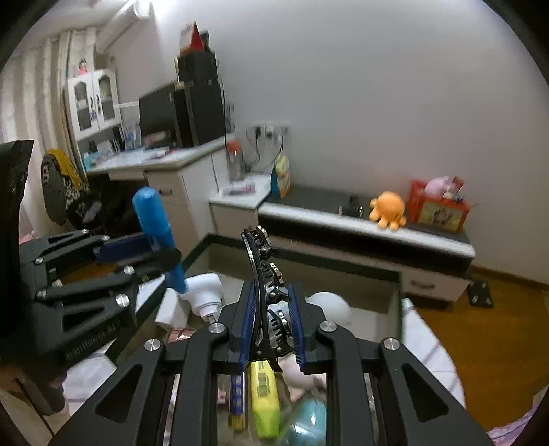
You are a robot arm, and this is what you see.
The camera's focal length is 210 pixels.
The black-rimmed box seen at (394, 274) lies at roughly 22.3 centimeters from the camera.
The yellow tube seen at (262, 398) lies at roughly 15.5 centimeters from the camera.
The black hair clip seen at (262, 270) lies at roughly 12.3 centimeters from the camera.
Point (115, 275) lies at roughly 9.9 centimeters from the camera.
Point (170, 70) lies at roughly 111.7 centimeters from the camera.
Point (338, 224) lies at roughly 92.8 centimeters from the camera.
